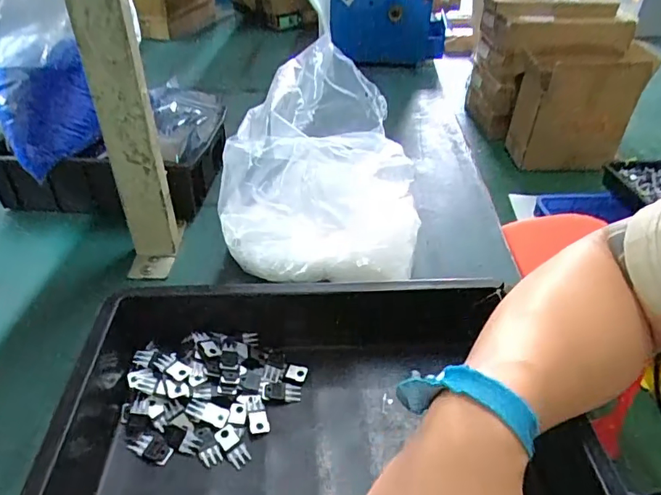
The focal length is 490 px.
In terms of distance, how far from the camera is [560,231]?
113.0 centimetres

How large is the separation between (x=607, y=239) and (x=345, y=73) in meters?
0.309

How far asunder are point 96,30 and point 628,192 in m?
1.885

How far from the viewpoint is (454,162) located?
2.663ft

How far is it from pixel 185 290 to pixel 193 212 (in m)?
0.246

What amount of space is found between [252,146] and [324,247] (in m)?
0.135

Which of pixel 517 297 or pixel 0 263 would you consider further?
pixel 0 263

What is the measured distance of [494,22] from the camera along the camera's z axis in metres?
2.521

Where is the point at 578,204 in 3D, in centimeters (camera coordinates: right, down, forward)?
(88.9, -15.4, 180.6)

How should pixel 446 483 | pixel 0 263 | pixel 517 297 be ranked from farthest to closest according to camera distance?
pixel 0 263
pixel 517 297
pixel 446 483

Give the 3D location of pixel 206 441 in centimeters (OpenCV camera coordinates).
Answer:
(-10.0, 15.6, 39.4)

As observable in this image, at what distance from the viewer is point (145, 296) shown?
429 mm

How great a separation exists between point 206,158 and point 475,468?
53.0 centimetres

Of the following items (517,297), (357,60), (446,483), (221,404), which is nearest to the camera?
(446,483)

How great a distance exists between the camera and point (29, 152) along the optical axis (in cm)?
60.0

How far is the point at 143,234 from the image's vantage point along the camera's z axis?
581mm

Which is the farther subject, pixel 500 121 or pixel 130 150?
pixel 500 121

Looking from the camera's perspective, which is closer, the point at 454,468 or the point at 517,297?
the point at 454,468

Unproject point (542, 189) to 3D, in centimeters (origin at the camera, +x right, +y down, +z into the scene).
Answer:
(105.3, -28.7, 249.4)

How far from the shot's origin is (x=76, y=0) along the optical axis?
0.431m

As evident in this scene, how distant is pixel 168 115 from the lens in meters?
0.629

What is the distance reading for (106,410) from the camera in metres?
0.409

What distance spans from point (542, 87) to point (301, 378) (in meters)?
2.207
